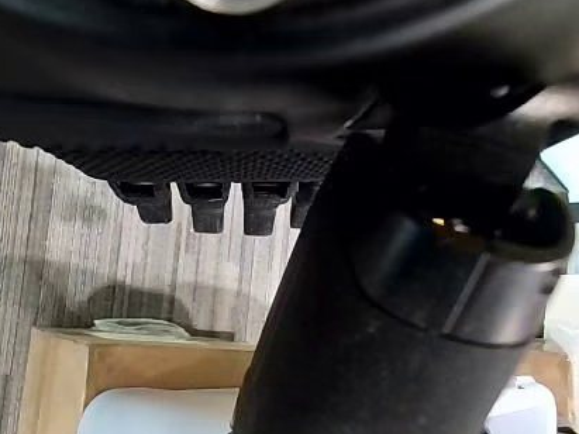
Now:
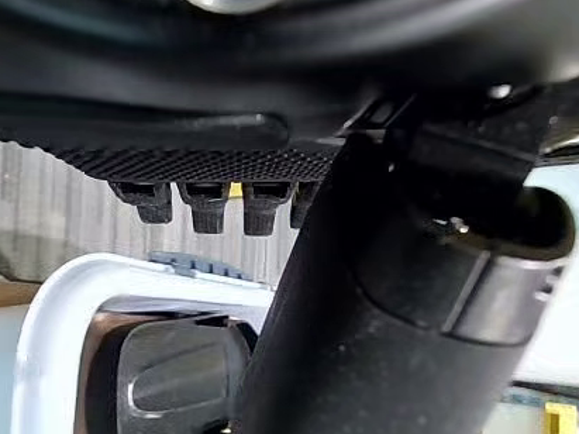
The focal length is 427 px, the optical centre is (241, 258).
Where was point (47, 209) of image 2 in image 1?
[223, 259]
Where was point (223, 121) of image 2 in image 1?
on the gripper
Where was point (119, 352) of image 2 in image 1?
out of view
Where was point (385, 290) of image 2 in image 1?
on the gripper
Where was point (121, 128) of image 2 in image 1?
on the gripper
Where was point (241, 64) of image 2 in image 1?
on the gripper
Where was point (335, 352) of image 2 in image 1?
on the gripper
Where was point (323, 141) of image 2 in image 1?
on the gripper
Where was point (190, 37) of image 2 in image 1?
on the gripper
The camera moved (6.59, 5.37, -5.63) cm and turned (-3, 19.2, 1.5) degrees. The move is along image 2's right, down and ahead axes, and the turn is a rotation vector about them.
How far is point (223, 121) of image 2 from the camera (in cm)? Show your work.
Same point in image 1: it moves with the camera, so can't triangulate
Estimated depth: about 6.3 cm
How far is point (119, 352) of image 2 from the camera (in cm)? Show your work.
Same point in image 1: out of view, so can't triangulate
Estimated depth: about 33.9 cm
